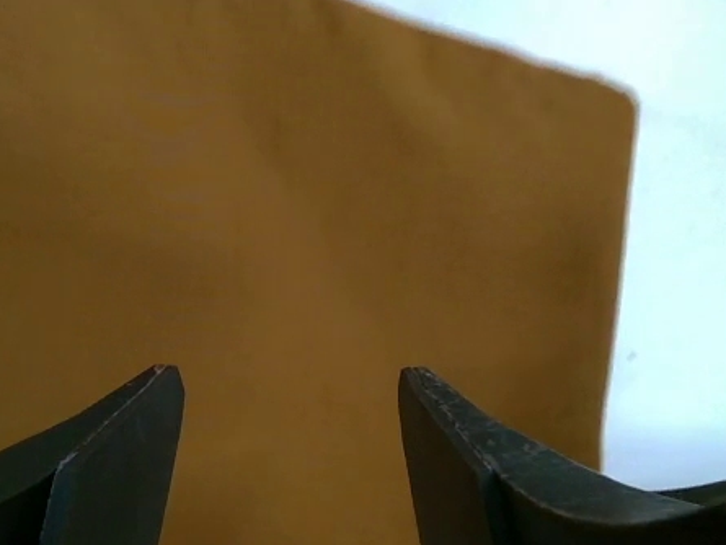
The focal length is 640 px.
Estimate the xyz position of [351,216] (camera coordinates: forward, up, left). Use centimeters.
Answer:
(23.0, 2.0, 0.4)

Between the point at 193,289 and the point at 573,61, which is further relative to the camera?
the point at 573,61

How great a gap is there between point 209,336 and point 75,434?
0.100 metres

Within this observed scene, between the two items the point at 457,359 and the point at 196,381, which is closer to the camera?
the point at 196,381

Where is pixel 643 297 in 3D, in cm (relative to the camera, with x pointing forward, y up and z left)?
(33.2, -1.3, -14.0)

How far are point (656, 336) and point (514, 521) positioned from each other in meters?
0.296

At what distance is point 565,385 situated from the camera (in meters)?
0.271

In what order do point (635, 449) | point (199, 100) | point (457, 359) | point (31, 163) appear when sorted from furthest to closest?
1. point (635, 449)
2. point (457, 359)
3. point (199, 100)
4. point (31, 163)

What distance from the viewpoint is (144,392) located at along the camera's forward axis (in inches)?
4.64

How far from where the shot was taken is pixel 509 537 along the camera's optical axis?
0.225 ft

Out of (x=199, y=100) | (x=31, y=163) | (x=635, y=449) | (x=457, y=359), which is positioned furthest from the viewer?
(x=635, y=449)

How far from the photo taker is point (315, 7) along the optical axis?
230mm

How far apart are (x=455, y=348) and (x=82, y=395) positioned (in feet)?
0.437

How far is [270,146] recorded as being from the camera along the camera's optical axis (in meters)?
0.219

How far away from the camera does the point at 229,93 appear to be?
214mm

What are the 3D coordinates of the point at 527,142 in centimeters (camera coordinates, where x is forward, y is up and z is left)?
(26.7, 5.2, -6.6)

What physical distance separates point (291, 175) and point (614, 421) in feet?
0.660

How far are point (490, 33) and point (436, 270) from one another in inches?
5.08

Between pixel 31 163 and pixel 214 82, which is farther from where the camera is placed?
pixel 214 82

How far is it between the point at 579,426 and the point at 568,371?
25mm

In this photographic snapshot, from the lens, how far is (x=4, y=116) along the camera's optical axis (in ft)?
0.597

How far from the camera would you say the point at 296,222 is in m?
0.219

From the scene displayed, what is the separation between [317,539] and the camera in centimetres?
19.4
